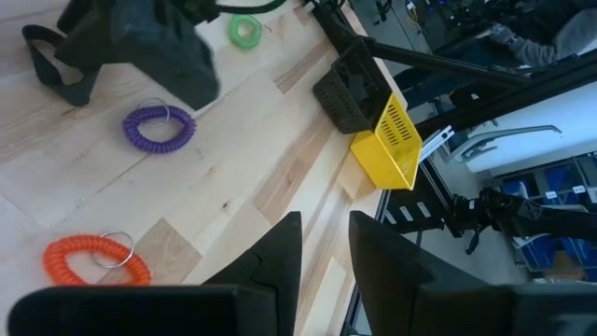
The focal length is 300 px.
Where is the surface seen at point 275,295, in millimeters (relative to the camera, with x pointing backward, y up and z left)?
(-55, -23, 5)

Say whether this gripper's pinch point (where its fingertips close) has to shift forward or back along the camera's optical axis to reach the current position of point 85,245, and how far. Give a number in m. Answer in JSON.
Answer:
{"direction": "forward", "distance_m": 0.078}

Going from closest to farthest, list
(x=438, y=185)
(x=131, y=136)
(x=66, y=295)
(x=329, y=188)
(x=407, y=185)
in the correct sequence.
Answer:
(x=66, y=295)
(x=131, y=136)
(x=329, y=188)
(x=407, y=185)
(x=438, y=185)

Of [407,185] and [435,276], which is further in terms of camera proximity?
[407,185]

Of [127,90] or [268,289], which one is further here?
[127,90]

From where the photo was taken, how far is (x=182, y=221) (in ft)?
0.81

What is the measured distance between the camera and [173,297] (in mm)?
35

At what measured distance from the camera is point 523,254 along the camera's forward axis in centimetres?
392.5

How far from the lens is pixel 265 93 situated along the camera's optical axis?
37.0 centimetres

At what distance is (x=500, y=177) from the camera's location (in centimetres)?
403.2

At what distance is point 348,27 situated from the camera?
1.805 feet

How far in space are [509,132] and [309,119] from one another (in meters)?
2.45

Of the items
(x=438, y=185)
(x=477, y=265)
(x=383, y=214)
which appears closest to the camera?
(x=383, y=214)

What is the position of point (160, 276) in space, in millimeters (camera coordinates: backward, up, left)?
(-221, -78, 103)

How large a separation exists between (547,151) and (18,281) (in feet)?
14.53

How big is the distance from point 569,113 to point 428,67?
364.8 cm

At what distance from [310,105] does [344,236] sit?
7.40 inches

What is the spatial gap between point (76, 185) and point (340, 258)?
0.944ft

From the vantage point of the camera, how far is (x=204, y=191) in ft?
0.88

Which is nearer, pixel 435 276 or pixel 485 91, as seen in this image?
pixel 435 276

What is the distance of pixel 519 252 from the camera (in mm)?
4097

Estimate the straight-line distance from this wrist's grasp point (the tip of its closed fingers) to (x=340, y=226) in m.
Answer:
0.30

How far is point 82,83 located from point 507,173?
4.59m

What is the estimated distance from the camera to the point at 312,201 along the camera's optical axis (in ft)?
1.23

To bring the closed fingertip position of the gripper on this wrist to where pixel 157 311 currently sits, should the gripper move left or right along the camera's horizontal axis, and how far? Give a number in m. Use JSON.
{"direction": "left", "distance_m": 0.027}

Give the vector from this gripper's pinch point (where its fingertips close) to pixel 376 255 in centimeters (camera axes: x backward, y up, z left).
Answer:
(3.2, -0.3, -0.9)

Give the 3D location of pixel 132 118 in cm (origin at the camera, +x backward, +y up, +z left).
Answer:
(-23.8, 4.2, 13.3)
